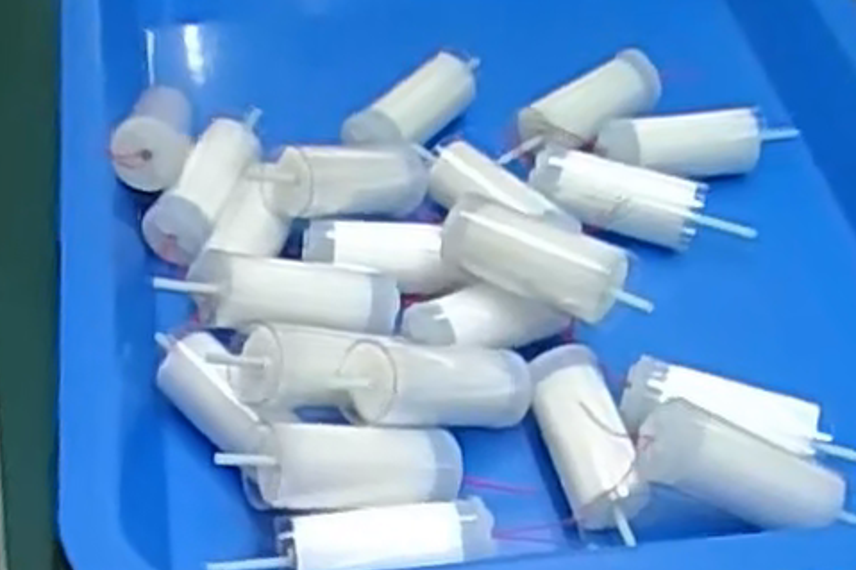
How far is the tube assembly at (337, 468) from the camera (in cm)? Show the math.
Edges: (215, 462), (463, 462)
Real size ~ 6.0 cm
Size in the image = 463 - 215 = 248 px
Focal length ~ 1290 px
Distance from the camera = focal length * real size / size in the image = 1290 * 6.0 / 248 = 31.2 cm
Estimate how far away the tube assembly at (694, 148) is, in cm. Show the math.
Edges: (593, 149), (797, 130)
Real size ~ 6.5 cm
Size in the image = sqrt((797 - 593)**2 + (149 - 130)**2) = 205 px
Distance from the camera = focal length * real size / size in the image = 1290 * 6.5 / 205 = 40.9 cm
